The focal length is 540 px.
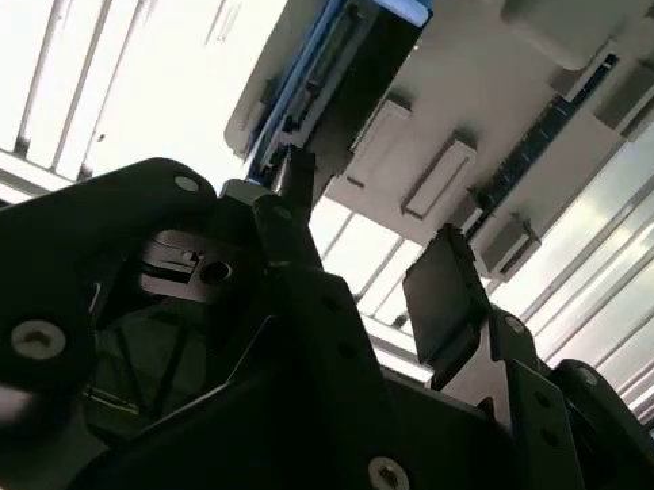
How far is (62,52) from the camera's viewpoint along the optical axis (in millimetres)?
305

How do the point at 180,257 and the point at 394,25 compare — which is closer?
the point at 180,257

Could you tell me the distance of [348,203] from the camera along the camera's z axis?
34.1cm

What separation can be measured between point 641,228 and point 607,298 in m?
0.060

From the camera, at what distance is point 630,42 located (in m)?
0.289

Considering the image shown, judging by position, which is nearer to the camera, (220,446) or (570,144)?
(220,446)

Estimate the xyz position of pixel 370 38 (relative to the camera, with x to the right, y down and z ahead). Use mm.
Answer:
(12, -58, 150)

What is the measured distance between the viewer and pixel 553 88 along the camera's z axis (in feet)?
0.987

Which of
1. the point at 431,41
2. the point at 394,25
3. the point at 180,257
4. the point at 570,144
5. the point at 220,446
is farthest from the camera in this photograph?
the point at 570,144

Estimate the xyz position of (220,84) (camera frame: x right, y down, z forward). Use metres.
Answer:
(-0.062, -0.093, 0.312)

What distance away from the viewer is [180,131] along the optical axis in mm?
328

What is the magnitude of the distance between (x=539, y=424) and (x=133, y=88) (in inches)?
11.73

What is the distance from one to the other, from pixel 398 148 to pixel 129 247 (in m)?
0.250

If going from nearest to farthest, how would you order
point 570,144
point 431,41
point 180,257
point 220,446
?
point 220,446 < point 180,257 < point 431,41 < point 570,144

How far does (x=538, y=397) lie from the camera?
9.3cm

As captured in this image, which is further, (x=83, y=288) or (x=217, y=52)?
(x=217, y=52)

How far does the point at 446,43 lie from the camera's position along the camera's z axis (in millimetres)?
289

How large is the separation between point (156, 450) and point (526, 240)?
0.993 feet

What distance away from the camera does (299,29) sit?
0.965ft

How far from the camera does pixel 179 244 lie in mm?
98

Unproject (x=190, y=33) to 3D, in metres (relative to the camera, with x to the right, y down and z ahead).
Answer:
(-0.076, -0.117, 0.298)

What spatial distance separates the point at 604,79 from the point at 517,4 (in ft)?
0.480

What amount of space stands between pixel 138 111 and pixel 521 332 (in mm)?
275
